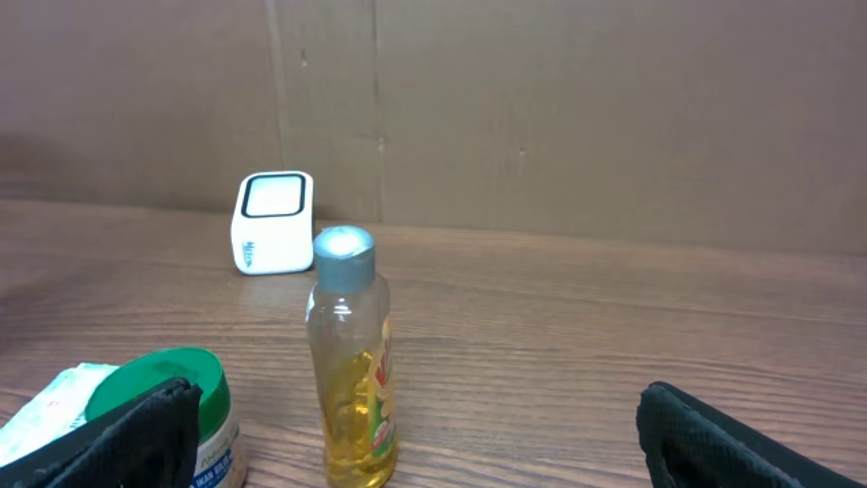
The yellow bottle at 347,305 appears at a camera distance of 0.225 m.
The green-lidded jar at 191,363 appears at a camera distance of 0.253 m.
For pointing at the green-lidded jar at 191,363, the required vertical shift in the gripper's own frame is down.
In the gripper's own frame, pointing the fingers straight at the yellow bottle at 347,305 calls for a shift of 0.043 m left and 0.052 m down.
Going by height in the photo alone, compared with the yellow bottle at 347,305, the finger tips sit lower.
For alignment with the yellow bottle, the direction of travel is left.
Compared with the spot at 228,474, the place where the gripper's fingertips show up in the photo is higher.
